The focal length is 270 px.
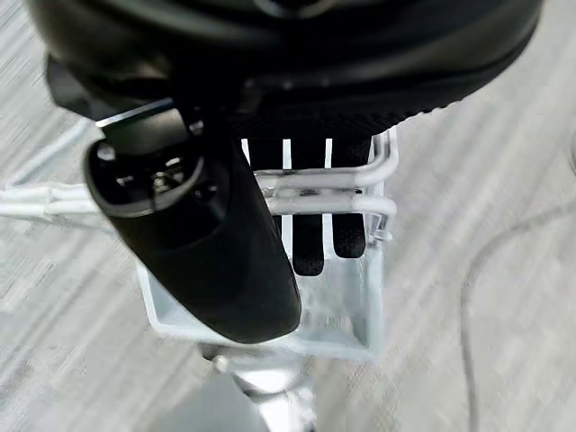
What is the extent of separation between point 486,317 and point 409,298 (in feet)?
0.55

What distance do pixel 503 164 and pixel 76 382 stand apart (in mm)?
1091

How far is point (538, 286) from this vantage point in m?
0.59

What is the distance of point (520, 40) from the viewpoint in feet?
0.20

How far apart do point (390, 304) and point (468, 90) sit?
1.950ft

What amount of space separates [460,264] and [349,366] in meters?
0.33

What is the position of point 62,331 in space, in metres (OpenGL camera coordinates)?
(-0.512, -0.248, -0.616)

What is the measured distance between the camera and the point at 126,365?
599 millimetres

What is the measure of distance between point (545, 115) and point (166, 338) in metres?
1.04

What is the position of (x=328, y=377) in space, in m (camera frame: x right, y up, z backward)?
(0.087, -0.326, -0.572)

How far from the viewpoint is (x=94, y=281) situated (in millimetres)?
635

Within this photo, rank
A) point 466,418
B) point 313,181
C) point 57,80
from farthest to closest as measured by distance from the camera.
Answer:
1. point 466,418
2. point 313,181
3. point 57,80

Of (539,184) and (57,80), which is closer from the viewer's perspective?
(57,80)

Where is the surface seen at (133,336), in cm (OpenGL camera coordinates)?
(-34.5, -25.5, -61.0)

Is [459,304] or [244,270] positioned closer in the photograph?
[244,270]

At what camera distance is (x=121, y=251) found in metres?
0.65

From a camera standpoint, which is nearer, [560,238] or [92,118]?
[92,118]

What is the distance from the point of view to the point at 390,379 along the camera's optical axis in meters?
0.57

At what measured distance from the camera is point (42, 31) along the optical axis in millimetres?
46

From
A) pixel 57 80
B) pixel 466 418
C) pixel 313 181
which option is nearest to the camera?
pixel 57 80

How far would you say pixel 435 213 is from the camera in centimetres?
62.0

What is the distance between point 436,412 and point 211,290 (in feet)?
2.29

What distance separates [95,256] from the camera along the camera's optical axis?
64.5 centimetres
